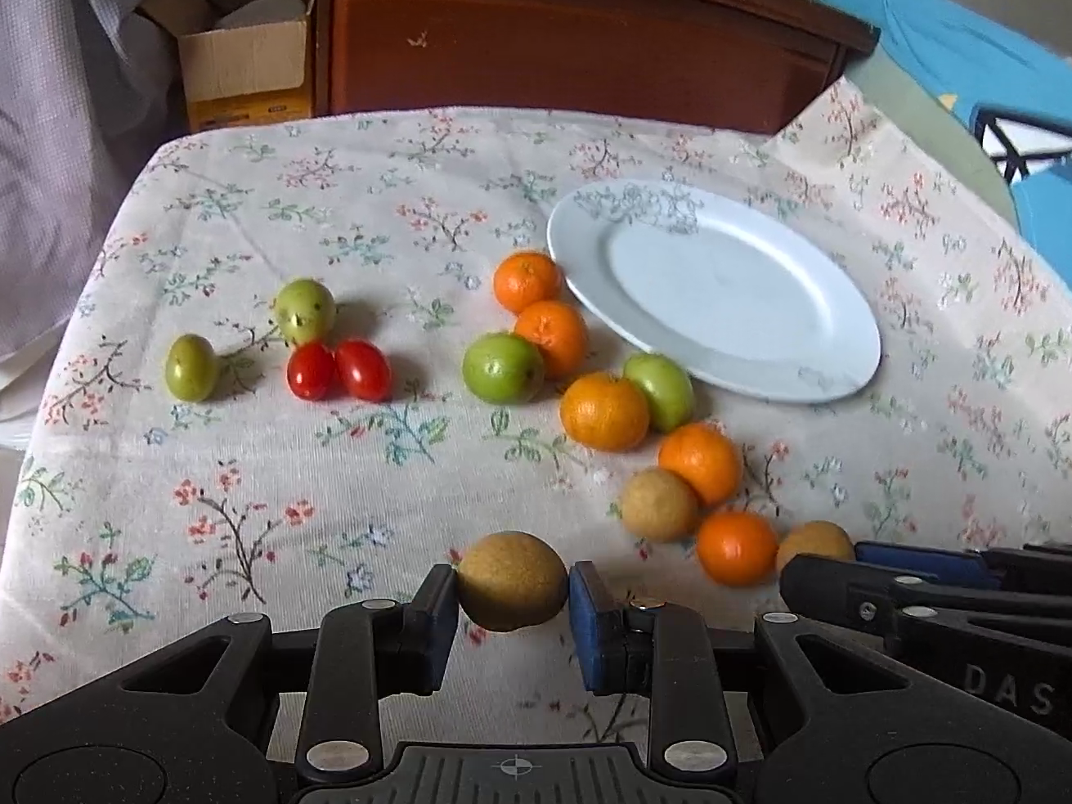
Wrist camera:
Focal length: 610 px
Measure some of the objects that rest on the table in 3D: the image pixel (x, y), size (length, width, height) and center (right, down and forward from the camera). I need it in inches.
- orange citrus fruit: [698, 453], [1.3, 0.8, 1.0], [2.4, 1.0, 8.9] in
- green round fruit: [192, 365], [0.8, 0.8, 0.8], [-5.5, -0.5, 8.7] in
- orange citrus fruit: [601, 410], [1.3, 0.9, 1.0], [1.0, 0.3, 9.3] in
- green round fruit: [501, 368], [1.2, 0.8, 1.0], [-0.6, -0.4, 9.6] in

